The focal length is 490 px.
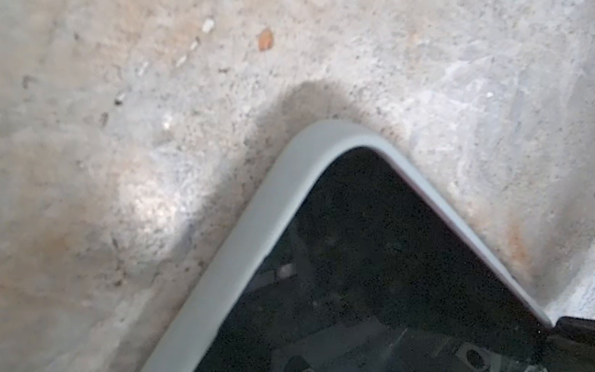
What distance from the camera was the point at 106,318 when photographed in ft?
0.28

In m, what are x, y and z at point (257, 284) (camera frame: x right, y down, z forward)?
(-0.008, 0.017, 0.090)

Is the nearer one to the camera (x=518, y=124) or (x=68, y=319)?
(x=68, y=319)

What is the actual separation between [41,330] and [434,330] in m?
0.10

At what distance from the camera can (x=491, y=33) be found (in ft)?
0.42

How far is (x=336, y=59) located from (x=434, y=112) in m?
0.04

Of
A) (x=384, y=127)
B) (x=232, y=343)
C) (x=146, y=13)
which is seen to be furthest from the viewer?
(x=384, y=127)

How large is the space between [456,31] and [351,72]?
33 mm

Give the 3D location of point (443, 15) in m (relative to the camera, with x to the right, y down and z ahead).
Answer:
(0.032, -0.036, 0.115)

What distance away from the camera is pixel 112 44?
0.228ft

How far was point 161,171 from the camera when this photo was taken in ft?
0.27

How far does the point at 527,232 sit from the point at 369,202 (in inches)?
3.82

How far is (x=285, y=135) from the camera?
0.10 m

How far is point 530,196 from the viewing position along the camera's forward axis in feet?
0.56

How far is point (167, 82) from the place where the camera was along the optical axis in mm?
77

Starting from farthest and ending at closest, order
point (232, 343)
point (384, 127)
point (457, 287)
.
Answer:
point (457, 287) → point (384, 127) → point (232, 343)

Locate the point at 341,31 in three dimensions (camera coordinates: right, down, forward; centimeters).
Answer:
(0.8, -2.9, 9.8)

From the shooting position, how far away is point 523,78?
0.14 m

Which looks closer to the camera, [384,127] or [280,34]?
[280,34]

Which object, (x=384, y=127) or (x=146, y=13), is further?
(x=384, y=127)

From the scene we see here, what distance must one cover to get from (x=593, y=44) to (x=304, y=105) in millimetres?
111

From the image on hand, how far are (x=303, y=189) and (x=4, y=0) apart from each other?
0.06 meters

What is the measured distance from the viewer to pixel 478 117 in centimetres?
13.7
